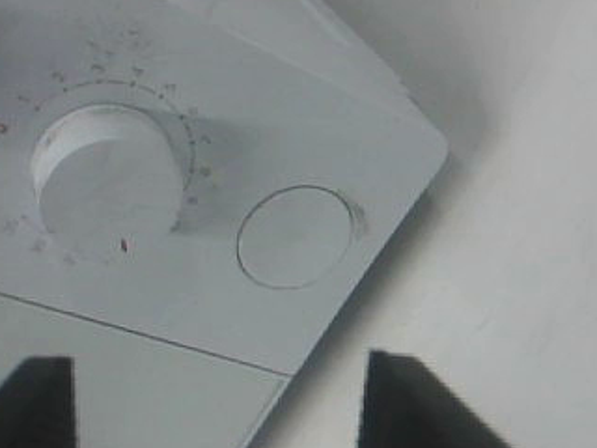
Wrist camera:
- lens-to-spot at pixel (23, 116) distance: 232 mm
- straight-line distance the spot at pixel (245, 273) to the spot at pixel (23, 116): 86 mm
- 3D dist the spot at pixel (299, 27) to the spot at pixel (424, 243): 82 mm
